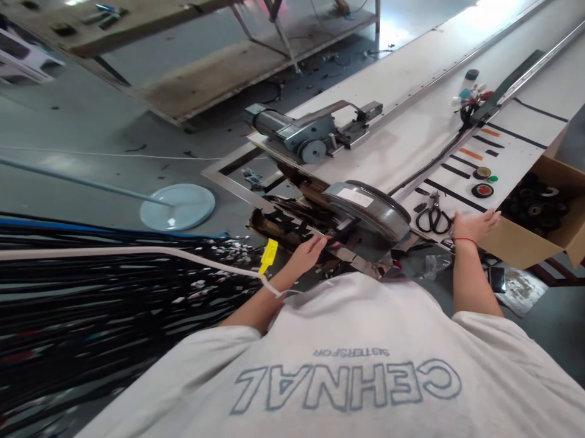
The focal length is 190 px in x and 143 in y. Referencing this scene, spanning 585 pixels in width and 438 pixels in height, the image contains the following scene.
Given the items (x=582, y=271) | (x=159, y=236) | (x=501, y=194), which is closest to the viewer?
(x=501, y=194)

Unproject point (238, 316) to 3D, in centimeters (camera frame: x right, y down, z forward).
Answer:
(-8.2, 21.6, 40.0)

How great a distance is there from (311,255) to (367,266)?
170mm

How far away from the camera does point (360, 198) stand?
339 millimetres

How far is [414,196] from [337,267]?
102.0 centimetres

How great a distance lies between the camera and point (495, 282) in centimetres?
69.8

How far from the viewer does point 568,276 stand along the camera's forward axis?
500mm

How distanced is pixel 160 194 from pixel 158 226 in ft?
1.091

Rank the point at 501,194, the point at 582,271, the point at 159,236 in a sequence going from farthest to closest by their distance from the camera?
the point at 159,236 → the point at 582,271 → the point at 501,194

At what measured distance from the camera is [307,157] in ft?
1.846

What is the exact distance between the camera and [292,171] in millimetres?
853

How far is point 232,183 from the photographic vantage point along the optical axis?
73.2 centimetres

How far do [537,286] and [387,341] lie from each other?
1324mm

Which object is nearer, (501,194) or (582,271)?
(501,194)

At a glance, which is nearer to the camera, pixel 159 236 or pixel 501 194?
pixel 501 194

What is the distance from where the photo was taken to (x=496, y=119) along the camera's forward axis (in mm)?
449

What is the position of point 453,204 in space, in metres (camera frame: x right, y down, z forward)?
(0.435, -0.057, 0.430)

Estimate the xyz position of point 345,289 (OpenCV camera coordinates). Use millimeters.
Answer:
(106, 202, 412)

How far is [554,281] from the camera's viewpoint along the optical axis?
0.583m

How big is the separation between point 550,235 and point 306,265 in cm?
97.5

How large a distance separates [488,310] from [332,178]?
21.79 inches

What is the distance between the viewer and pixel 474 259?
0.291m
